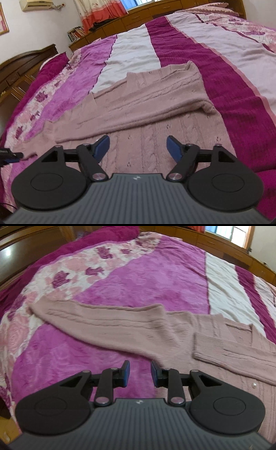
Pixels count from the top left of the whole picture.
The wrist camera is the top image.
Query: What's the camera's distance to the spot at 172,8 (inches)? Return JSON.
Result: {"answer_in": 69.7}
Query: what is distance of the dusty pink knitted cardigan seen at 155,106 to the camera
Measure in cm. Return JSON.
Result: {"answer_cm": 24.7}
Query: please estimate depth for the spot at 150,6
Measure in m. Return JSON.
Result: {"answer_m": 1.786}
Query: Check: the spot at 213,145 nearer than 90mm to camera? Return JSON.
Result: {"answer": false}
